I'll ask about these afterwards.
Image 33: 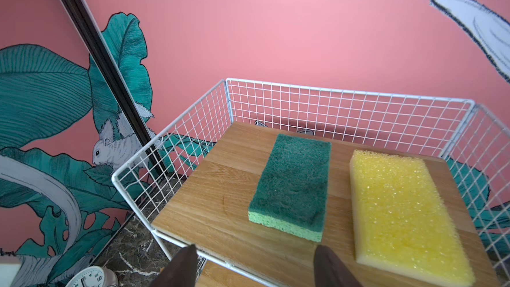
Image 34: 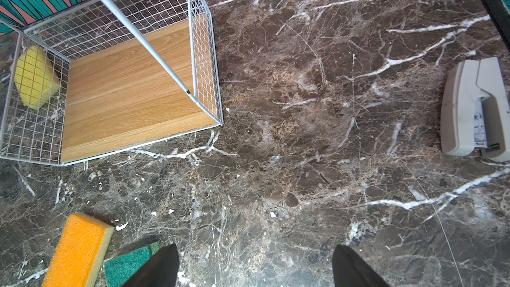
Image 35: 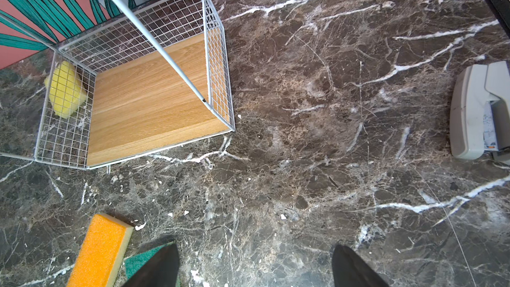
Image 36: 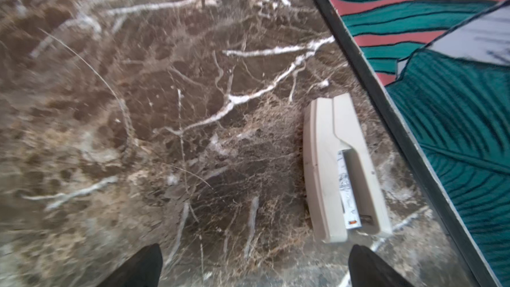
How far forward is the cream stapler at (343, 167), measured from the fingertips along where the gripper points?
6.1 centimeters
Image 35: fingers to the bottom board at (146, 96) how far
36.5 centimeters
